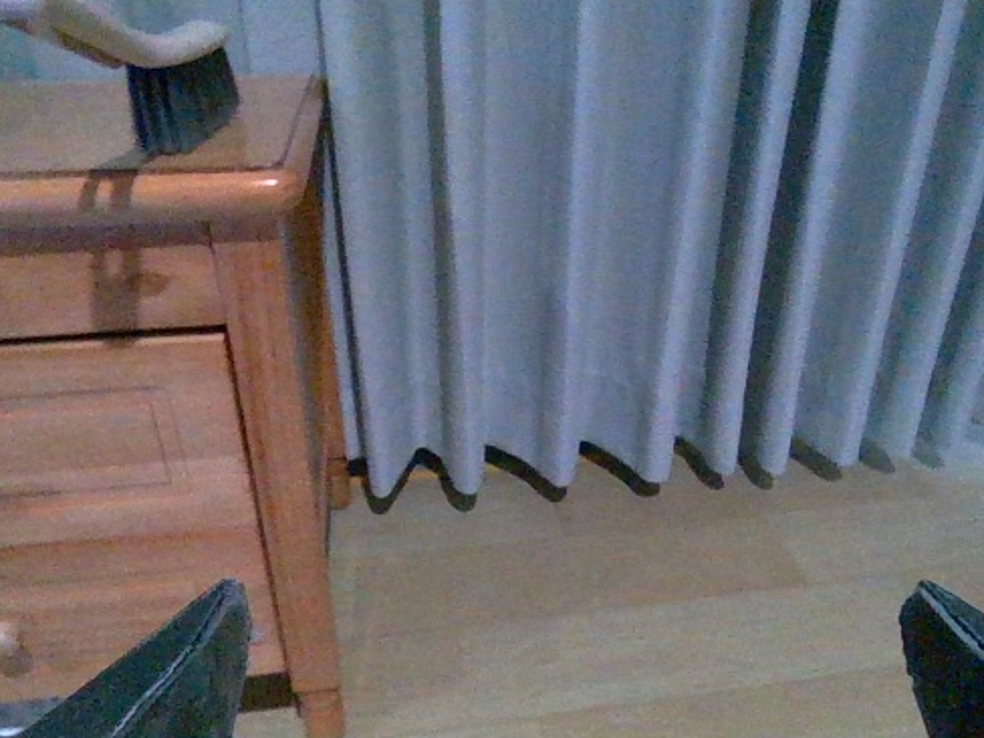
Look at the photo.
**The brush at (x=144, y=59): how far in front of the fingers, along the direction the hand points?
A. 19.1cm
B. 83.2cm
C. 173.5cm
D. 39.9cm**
D

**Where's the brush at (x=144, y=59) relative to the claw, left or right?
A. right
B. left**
B

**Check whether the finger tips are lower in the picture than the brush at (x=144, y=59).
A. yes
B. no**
A

